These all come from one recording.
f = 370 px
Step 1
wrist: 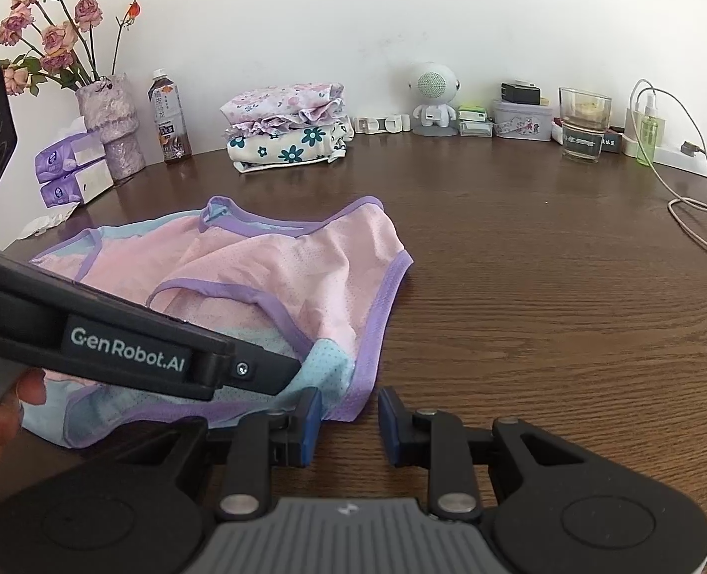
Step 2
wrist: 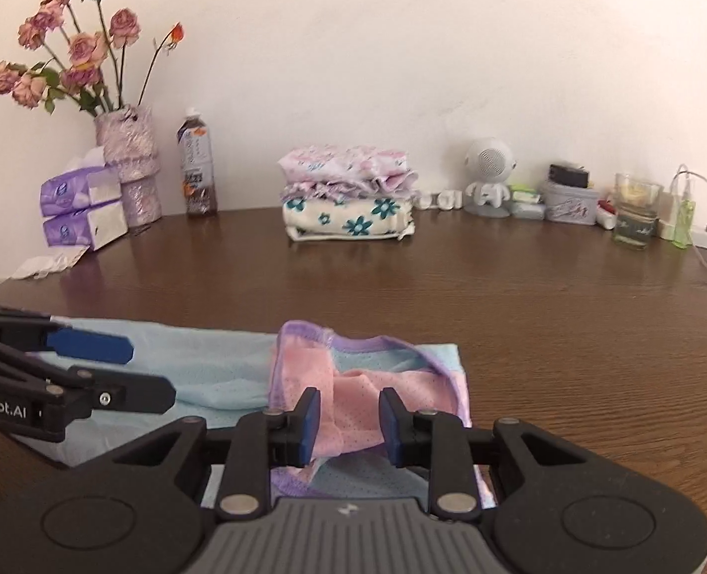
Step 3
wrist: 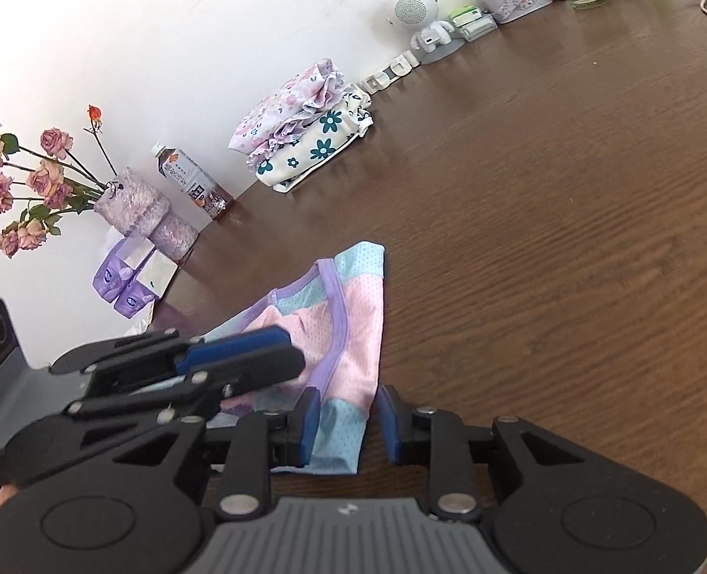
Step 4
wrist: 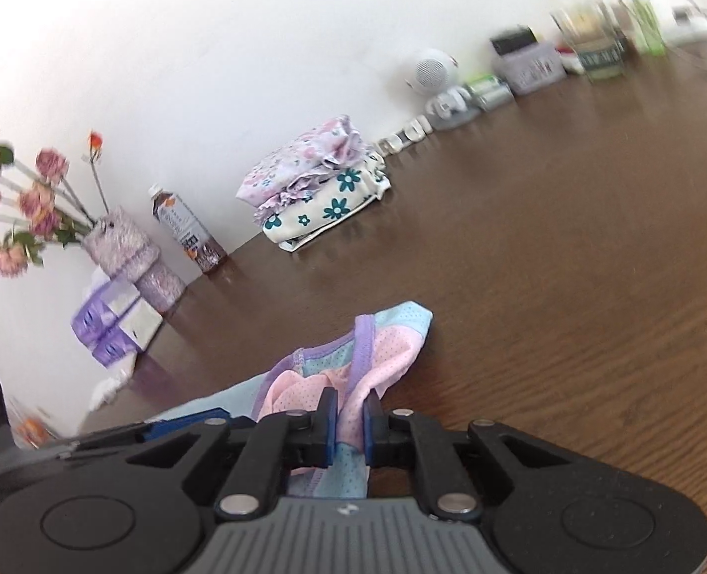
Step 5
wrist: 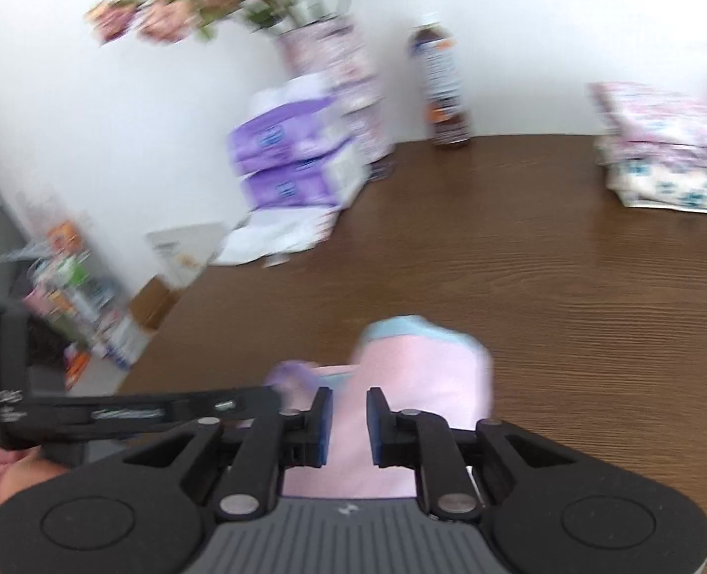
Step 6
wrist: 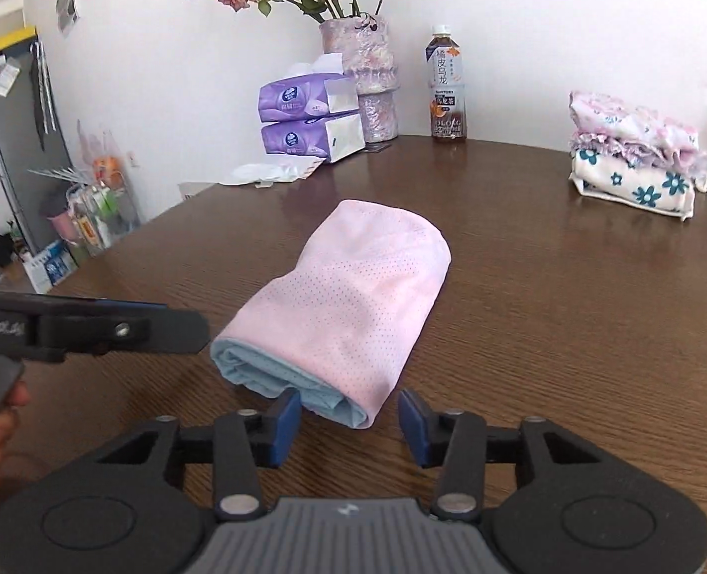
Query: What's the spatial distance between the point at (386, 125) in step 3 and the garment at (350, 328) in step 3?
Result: Looks like 310 millimetres.
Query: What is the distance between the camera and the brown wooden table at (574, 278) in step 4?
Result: Depth: 181 millimetres.
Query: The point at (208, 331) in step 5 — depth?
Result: 383 millimetres from the camera.
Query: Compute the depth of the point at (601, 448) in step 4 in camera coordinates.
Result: It's about 110 millimetres away.
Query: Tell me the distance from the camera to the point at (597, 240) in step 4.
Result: Looks like 190 millimetres.
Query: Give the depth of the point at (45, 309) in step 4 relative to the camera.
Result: It's roughly 884 millimetres from the lens.
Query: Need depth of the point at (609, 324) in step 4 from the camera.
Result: About 147 millimetres.
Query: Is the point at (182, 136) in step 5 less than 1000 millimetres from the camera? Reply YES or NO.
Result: YES.
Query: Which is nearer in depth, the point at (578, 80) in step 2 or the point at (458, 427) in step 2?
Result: The nearer one is the point at (458, 427) in step 2.
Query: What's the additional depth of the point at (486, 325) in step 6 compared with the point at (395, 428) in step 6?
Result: Roughly 58 millimetres farther from the camera.
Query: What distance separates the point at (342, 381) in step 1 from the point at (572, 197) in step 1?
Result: ~341 millimetres
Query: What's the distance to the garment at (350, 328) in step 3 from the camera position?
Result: Around 210 millimetres.
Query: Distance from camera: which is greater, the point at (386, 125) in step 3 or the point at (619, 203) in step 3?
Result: My answer is the point at (386, 125) in step 3.
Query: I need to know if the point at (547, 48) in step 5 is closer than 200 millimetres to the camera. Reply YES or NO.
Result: NO.
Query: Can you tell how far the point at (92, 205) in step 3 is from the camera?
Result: It's about 675 millimetres away.
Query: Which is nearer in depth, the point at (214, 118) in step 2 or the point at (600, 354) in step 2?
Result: The nearer one is the point at (600, 354) in step 2.
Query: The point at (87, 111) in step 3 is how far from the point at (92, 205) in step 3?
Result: Roughly 222 millimetres.
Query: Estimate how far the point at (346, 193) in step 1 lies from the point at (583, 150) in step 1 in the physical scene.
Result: approx 374 millimetres
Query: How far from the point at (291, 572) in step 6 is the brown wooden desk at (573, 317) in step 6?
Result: They're about 232 millimetres apart.
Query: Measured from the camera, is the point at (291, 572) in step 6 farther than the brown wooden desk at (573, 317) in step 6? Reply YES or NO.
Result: NO.
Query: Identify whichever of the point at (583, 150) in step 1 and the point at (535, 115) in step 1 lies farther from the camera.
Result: I'd go with the point at (535, 115) in step 1.
